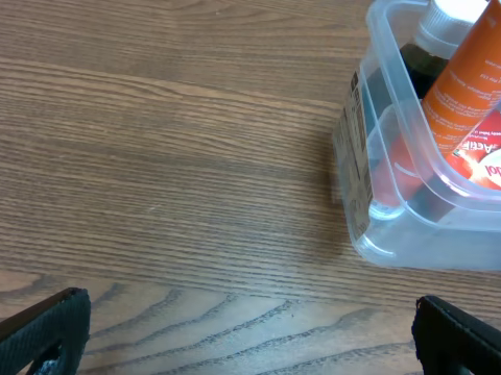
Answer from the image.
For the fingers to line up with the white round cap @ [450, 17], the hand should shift ten centimetres right.
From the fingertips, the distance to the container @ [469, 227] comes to fourteen centimetres.
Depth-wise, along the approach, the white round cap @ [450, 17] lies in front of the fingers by eleven centimetres.
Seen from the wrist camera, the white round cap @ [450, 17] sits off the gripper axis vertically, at eight centimetres up.
